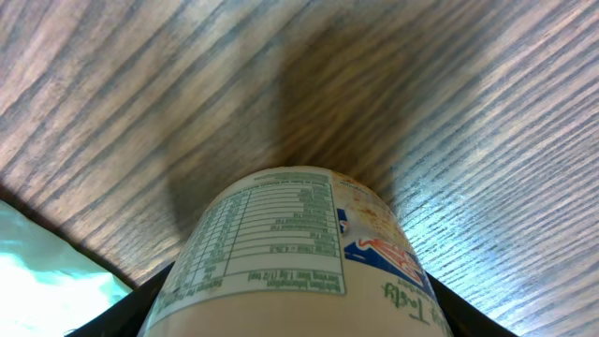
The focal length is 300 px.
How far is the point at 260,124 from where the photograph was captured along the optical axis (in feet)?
0.29

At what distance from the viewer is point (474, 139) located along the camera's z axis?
0.09m

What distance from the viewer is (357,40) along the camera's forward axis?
0.254ft

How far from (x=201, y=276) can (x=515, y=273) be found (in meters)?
0.10

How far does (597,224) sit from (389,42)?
8.8 centimetres

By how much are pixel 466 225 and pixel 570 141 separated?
3.6 cm

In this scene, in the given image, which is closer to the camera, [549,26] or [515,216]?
[549,26]

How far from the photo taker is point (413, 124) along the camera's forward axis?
8.5 centimetres

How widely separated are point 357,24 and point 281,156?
0.04 meters

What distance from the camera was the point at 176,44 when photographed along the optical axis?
0.08 meters

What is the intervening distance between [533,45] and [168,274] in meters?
0.11

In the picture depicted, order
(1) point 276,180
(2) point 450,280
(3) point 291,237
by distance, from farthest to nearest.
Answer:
(2) point 450,280 > (1) point 276,180 > (3) point 291,237

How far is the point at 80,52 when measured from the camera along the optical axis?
8.3cm

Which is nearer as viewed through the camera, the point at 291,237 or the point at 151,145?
the point at 291,237

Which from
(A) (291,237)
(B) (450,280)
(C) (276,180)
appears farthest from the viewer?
(B) (450,280)

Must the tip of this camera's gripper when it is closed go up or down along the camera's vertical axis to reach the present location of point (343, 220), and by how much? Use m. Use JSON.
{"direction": "up", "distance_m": 0.022}

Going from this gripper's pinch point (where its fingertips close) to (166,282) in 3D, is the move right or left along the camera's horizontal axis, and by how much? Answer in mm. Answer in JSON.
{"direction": "left", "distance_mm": 31}

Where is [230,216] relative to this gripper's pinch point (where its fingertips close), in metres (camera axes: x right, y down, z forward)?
(-0.016, -0.022, -0.019)

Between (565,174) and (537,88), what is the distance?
2.9cm

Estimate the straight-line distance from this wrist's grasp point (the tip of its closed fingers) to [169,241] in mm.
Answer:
48

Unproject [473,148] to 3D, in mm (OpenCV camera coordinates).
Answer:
(51, -5, 87)

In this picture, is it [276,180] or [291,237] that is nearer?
[291,237]

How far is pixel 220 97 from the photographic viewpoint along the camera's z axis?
0.282 feet

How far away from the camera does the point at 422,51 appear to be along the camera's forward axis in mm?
77

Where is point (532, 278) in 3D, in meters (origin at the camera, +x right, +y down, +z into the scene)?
(0.082, 0.039, 0.105)

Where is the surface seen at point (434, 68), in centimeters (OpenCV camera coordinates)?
(3.6, -2.6, 7.9)

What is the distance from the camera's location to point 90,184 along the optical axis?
10.1 centimetres
